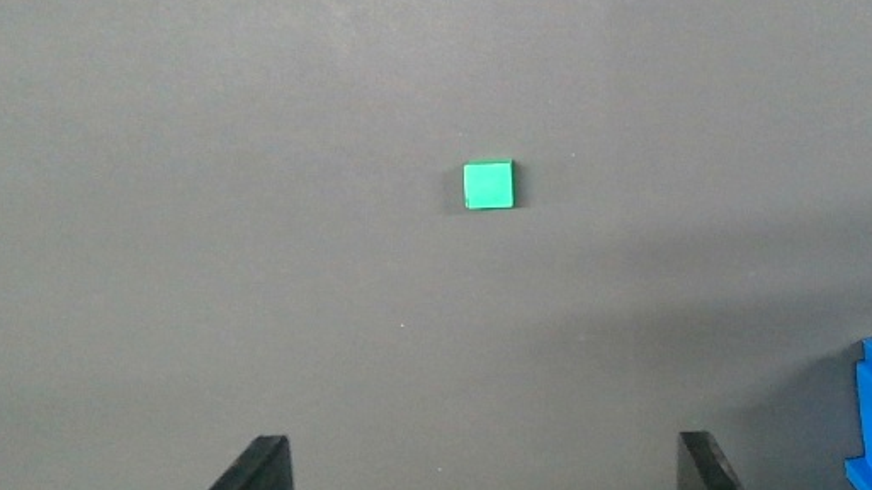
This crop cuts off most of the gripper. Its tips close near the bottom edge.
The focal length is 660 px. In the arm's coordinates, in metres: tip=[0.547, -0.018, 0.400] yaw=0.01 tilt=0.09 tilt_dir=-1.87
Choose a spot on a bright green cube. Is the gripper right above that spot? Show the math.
Bright green cube: pixel (486, 179)
Where the gripper would land: (530, 217)
Gap right in the image ≈ -0.035 m
Gap up in the image ≈ 0.035 m
Image right, in the arm's axes = (cos(yaw), sin(yaw)) = (cos(0.01), sin(0.01)) = (1.000, 0.010)
Image up, in the arm's axes = (-sin(yaw), cos(yaw)) = (-0.010, 1.000)
Move = gap right × image right + gap up × image up = -0.035 × (1.000, 0.010) + 0.035 × (-0.010, 1.000) = (-0.035, 0.035) m
Target = tip + move = (0.547, -0.018) + (-0.035, 0.035) = (0.512, 0.017) m
Distance to move = √((-0.035)² + 0.035²) = 0.049 m
Lined up (within 0.02 m)? 0.049 ≥ 0.02, so no
